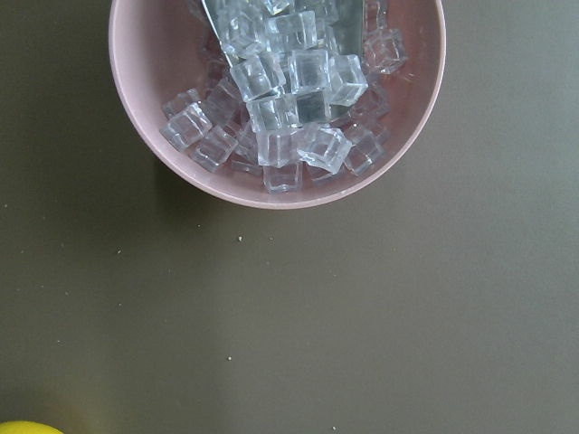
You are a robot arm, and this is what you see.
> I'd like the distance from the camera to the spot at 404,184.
35.1 centimetres
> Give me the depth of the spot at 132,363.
34.5 centimetres
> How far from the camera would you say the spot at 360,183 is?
25.1 centimetres
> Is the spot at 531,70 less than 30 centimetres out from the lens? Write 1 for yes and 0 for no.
0
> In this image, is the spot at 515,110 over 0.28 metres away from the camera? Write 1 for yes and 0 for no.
1
